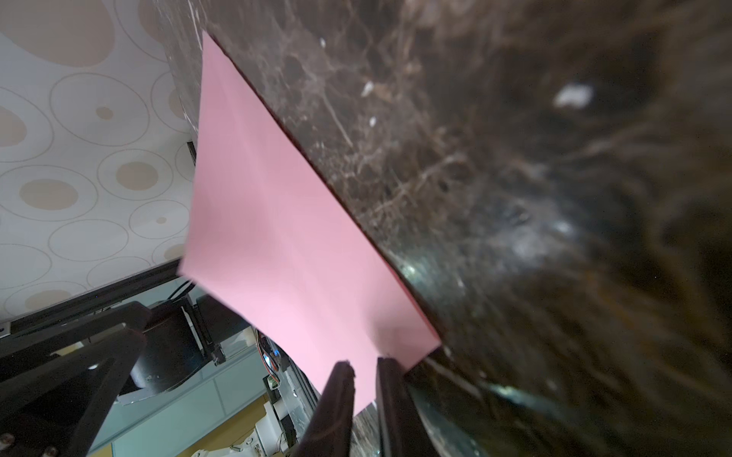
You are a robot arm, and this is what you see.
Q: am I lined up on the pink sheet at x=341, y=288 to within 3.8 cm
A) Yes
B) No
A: A
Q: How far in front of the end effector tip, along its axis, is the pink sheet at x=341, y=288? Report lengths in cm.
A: 1.9 cm.
